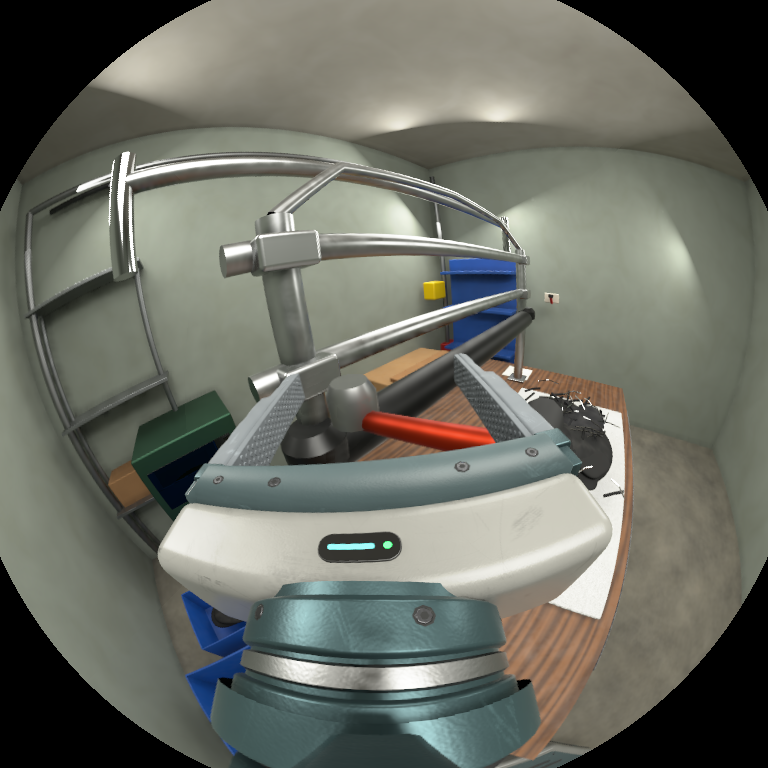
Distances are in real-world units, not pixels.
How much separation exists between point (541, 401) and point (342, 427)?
206 millimetres

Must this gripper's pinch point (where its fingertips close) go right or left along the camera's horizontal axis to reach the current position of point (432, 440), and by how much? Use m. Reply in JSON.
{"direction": "right", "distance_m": 0.047}

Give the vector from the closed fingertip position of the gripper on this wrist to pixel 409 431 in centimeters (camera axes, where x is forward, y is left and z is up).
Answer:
(1.9, -2.9, -4.9)

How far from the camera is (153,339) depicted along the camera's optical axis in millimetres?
913

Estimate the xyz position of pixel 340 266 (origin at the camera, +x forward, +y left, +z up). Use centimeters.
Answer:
(172.6, 32.2, 87.1)

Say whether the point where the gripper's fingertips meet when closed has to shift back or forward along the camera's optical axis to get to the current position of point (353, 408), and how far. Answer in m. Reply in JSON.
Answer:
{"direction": "forward", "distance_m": 0.061}

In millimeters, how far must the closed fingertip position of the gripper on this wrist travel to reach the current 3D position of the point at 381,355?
2055

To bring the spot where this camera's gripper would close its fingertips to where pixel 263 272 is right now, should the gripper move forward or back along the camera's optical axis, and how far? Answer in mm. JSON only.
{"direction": "forward", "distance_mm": 51}

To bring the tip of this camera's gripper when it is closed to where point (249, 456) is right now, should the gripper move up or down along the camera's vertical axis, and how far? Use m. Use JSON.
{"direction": "down", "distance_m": 0.043}

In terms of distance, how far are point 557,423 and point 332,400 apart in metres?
0.22

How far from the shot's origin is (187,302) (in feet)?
3.44

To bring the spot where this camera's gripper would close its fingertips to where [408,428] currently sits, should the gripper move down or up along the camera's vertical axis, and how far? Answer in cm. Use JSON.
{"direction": "down", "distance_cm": 4.7}

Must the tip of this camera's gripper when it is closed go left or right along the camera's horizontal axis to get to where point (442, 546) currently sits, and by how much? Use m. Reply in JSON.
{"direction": "right", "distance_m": 0.019}

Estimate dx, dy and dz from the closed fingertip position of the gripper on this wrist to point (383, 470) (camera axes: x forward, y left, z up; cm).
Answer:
(-13.5, -0.6, -3.2)

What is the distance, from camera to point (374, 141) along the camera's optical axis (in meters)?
1.44

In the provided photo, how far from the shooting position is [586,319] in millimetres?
1744

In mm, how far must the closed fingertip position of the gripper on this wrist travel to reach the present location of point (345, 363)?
207

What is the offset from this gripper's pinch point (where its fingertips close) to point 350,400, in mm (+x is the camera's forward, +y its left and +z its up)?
(59, 30, -23)

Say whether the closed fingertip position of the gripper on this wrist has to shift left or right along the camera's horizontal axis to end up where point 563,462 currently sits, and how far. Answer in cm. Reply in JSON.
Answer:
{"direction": "right", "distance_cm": 6.1}

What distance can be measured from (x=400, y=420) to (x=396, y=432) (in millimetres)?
12
